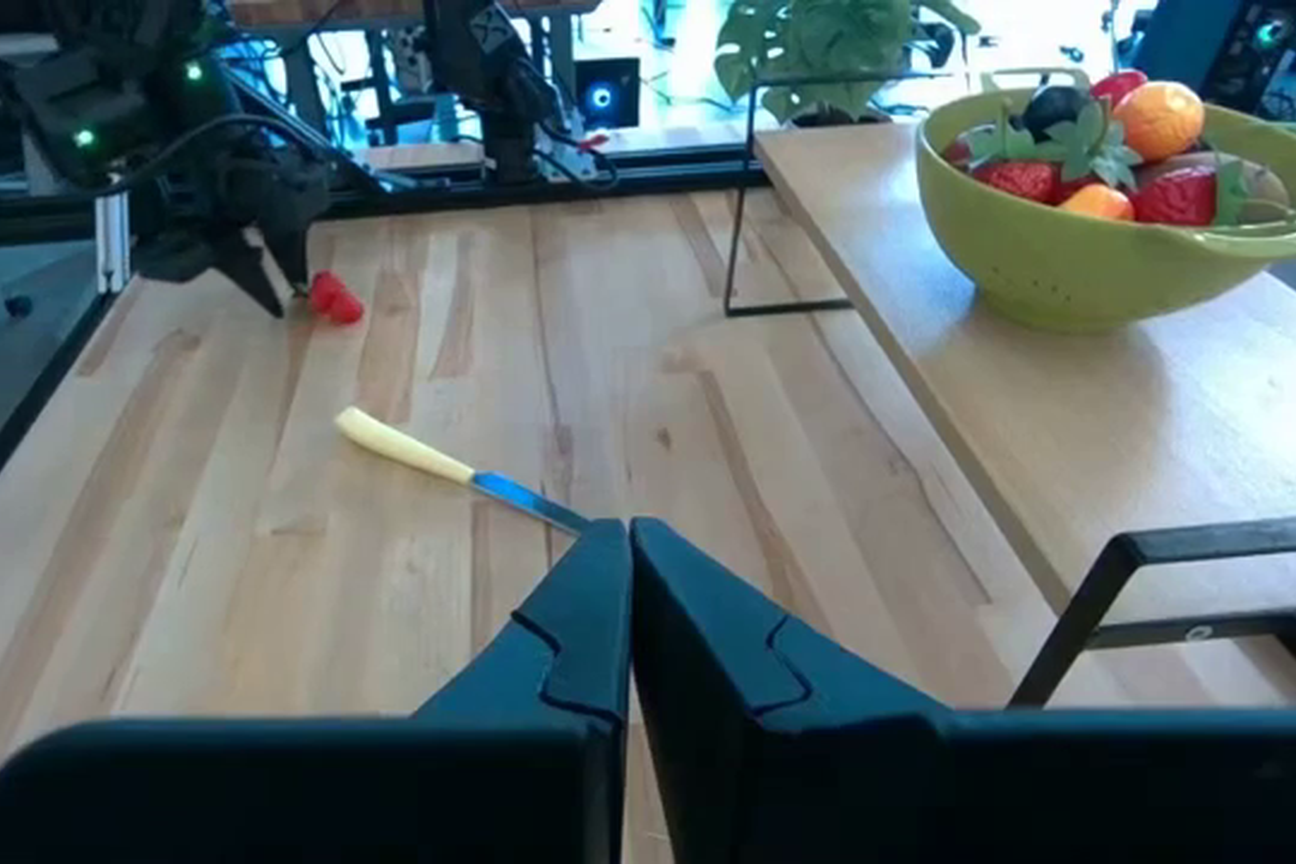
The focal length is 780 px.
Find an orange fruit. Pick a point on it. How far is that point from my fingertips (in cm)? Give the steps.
Where the fingertips would meet: at (641, 562), depth ≈ 10.9 cm
Orange fruit: at (1160, 111), depth ≈ 28.9 cm
Forward = object depth - fingertip depth = 28.9 - 10.9 = 18.0 cm
Right of the fingertips ≈ 21.3 cm
Down from the fingertips ≈ -13.8 cm
Distance = √(forward² + right² + down²) = √(18.0² + 21.3² + (-13.8)²) = 31.1 cm
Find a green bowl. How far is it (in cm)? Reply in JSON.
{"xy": [1069, 272], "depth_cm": 28.8}
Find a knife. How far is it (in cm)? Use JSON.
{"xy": [375, 435], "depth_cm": 51.3}
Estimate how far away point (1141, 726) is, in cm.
3.5
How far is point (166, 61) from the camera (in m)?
0.500
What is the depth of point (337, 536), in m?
0.461
